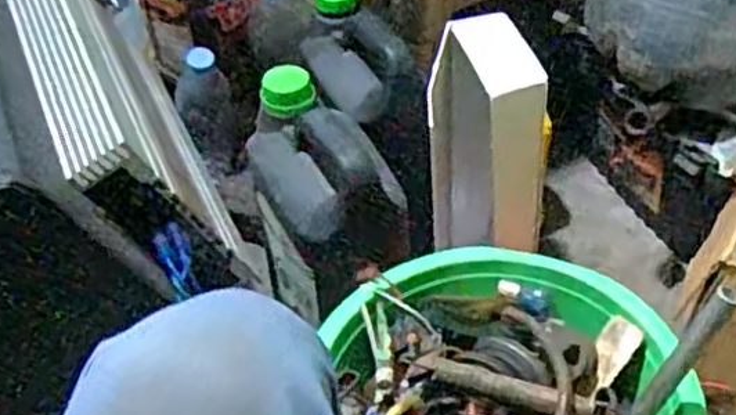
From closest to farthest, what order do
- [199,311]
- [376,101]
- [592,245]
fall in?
[199,311] < [376,101] < [592,245]

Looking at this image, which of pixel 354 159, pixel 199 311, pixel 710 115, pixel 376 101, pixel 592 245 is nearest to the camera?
pixel 199 311

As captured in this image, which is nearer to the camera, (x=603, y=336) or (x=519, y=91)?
(x=603, y=336)

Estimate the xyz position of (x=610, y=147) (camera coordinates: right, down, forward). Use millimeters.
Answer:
(301, -75, 1055)

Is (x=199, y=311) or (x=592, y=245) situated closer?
(x=199, y=311)

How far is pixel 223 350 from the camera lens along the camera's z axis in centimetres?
36.7

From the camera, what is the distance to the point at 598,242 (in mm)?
1104

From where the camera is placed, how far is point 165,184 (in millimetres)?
751

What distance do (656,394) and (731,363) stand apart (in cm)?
25.8

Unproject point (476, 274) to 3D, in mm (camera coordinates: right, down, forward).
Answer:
(85, 52, 668)

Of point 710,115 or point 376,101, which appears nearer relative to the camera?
point 376,101

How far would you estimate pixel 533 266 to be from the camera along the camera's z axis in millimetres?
666

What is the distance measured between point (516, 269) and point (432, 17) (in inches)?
15.10

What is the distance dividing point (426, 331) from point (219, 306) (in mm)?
280

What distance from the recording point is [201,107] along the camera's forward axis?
1062mm

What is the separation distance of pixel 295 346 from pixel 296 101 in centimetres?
47.4

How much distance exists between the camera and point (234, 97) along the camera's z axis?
1.07m

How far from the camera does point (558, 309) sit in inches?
25.73

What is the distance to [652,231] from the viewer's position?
1052 mm

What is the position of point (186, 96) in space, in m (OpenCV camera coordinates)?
(-0.217, -0.133, 1.052)

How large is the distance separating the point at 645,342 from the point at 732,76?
450 millimetres

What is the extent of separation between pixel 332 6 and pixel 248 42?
6.46 inches

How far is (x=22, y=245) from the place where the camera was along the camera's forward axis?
36.92 inches
